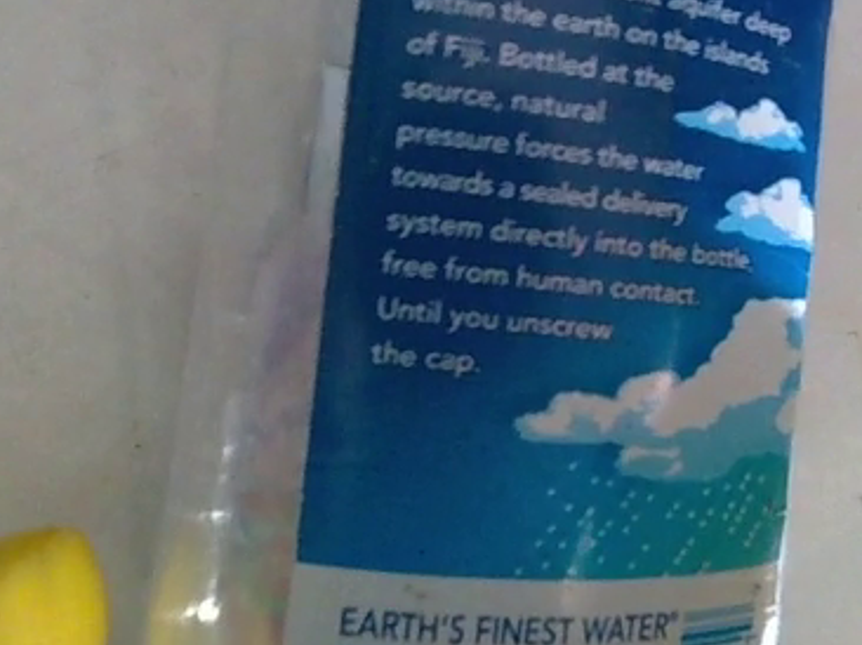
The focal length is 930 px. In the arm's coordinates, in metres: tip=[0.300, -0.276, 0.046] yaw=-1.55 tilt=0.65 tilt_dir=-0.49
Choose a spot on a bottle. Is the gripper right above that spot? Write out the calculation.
Bottle: pixel (571, 208)
Going straight down, the gripper lands at: (563, 573)
Offset right in the image ~ -0.009 m
Offset up in the image ~ 0.033 m
Image right, in the arm's axes = (cos(yaw), sin(yaw)) = (cos(-1.55), sin(-1.55)) = (0.021, -1.000)
Image up, in the arm's axes = (-sin(yaw), cos(yaw)) = (1.000, 0.021)
Move = offset right * image right + offset up * image up = -0.009 * (0.021, -1.000) + 0.033 * (1.000, 0.021) = (0.033, 0.010) m
Target = tip + move = (0.300, -0.276) + (0.033, 0.010) = (0.333, -0.266) m
Length of the move = sqrt(0.033**2 + 0.010**2) = 0.034 m
Lined up (within 0.02 m)? 0.034 >= 0.02, so no
